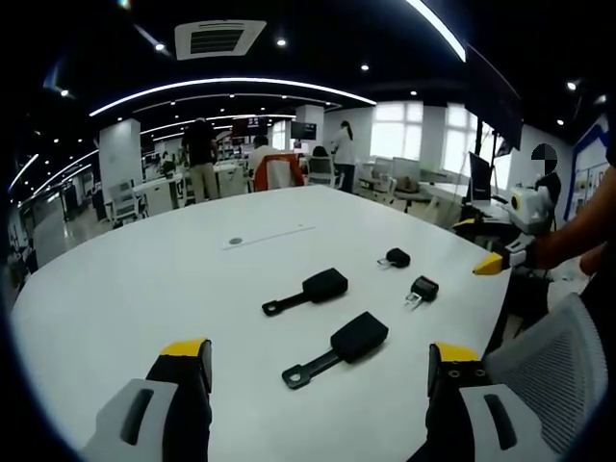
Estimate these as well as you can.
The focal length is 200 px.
| pixel (315, 79) rearward offset from pixel (398, 169) | 0.79 m |
| closer: pixel (205, 262) or pixel (312, 86) | pixel (205, 262) |
| pixel (192, 288) camera distance | 0.36 m |
| distance from camera to pixel (234, 253) | 0.50 m |
| viewer distance to pixel (352, 154) | 3.61 m |
